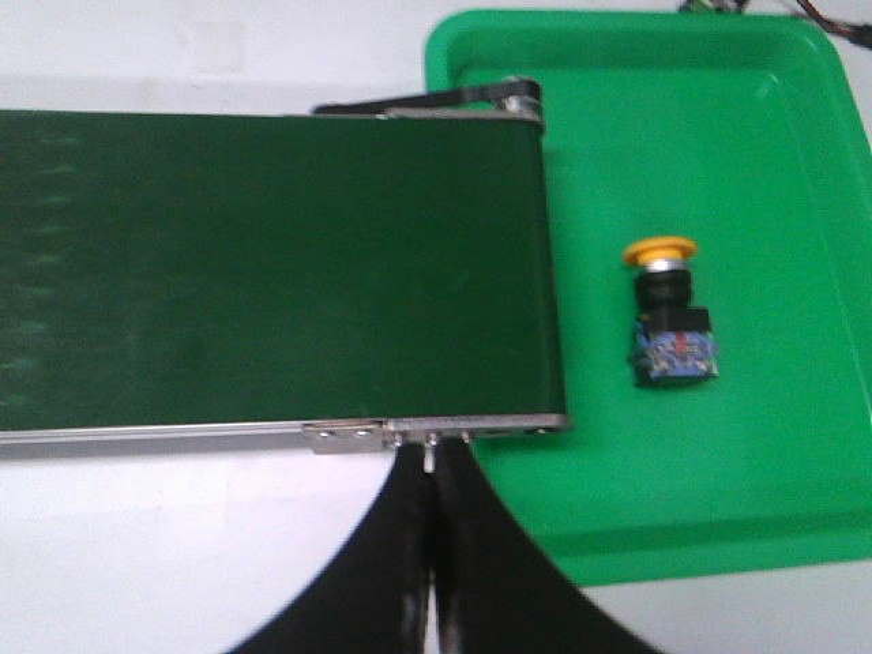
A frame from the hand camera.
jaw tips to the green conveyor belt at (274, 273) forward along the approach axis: 18.2 centimetres
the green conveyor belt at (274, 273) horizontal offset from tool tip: 7.3 centimetres to the left
